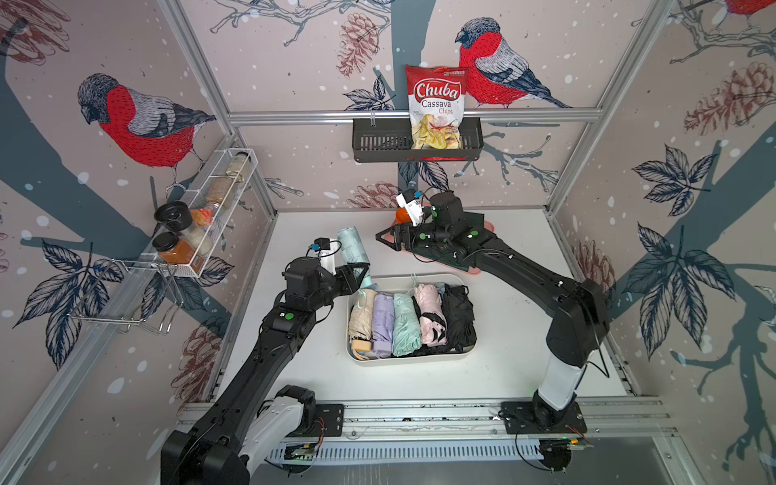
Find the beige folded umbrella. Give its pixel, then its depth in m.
(363, 309), 0.839 m
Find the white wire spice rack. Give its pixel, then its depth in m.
(212, 201), 0.767 m
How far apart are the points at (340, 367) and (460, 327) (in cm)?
36.2
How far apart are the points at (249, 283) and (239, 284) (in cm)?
3.0
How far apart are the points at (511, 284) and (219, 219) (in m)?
0.693
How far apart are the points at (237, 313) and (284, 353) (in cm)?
59.9
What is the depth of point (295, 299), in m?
0.591
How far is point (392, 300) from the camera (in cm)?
86.7
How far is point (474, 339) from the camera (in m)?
0.792
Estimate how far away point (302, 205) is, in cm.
126.0
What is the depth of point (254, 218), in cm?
116.6
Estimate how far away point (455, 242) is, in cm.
63.0
